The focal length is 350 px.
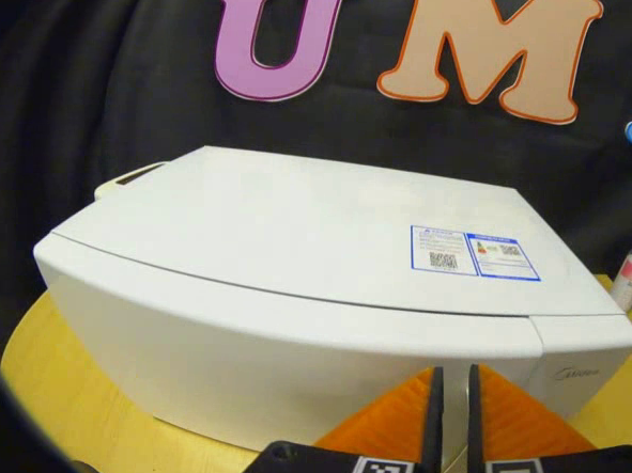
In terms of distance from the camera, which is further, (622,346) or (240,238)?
(240,238)

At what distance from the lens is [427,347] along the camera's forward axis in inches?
5.42

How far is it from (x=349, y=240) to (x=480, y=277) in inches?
3.33

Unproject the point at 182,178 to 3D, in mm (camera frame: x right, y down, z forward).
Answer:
(-130, -56, 300)

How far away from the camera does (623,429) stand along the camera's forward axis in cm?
22.4

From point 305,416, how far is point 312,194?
0.609 feet

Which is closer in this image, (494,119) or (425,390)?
(425,390)

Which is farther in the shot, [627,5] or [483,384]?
[627,5]

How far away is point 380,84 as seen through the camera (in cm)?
52.5

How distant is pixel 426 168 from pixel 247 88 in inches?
15.50

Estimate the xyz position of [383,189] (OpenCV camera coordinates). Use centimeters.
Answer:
(5.8, -4.7, 29.3)

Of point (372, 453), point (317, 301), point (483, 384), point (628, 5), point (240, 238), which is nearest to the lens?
point (372, 453)

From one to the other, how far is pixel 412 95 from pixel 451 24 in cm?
16.2

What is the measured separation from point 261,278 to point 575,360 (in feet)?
0.562

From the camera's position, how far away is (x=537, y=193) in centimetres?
52.2

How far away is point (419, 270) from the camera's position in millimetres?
185

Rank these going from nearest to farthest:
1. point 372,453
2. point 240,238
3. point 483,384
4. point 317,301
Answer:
1. point 372,453
2. point 483,384
3. point 317,301
4. point 240,238

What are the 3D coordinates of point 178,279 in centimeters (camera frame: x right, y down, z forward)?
(-7.9, 2.6, 17.7)

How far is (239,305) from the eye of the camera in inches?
6.40

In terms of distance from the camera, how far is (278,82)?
1.918 feet

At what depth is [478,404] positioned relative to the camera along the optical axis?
0.099 m

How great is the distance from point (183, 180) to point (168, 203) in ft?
0.164

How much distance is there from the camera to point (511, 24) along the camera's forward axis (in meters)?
0.400
